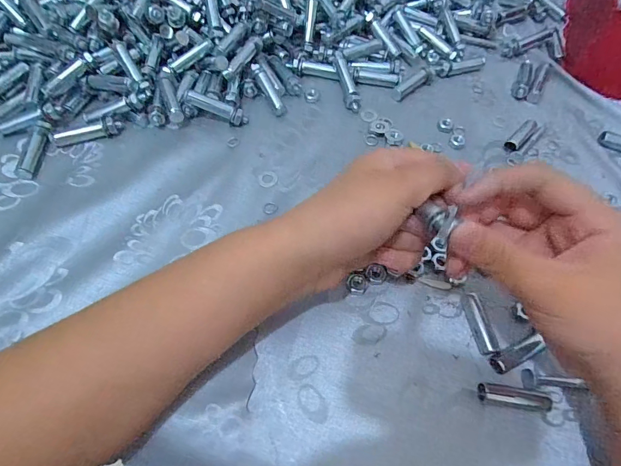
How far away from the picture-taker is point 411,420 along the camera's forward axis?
22.4 cm

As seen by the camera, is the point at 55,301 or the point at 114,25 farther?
the point at 114,25

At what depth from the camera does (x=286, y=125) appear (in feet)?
1.110

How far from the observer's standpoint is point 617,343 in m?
0.172

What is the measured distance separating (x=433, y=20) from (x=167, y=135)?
304 millimetres

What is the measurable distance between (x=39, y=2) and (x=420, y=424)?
0.461 m

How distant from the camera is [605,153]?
0.339 m

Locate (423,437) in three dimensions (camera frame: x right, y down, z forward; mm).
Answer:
(65, 119, 221)

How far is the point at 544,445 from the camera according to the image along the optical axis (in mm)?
222

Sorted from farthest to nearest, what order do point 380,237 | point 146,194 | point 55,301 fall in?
point 146,194 → point 55,301 → point 380,237

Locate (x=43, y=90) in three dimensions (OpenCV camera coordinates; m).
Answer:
(-0.225, -0.120, 0.318)

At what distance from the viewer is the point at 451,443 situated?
0.722 ft

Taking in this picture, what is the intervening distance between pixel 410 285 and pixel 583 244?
108 mm

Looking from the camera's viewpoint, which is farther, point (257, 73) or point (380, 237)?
point (257, 73)

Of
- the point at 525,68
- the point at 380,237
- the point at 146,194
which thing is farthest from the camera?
the point at 525,68

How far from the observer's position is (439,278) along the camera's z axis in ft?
0.889

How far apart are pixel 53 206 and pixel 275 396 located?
0.694 ft

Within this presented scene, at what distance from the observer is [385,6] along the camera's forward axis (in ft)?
1.314

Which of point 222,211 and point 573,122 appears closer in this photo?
point 222,211

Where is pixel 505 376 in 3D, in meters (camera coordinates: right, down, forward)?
(0.123, 0.090, 0.240)

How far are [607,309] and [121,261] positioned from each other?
0.927 feet

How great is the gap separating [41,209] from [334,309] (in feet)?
0.751

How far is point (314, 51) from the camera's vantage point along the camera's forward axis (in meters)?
0.377
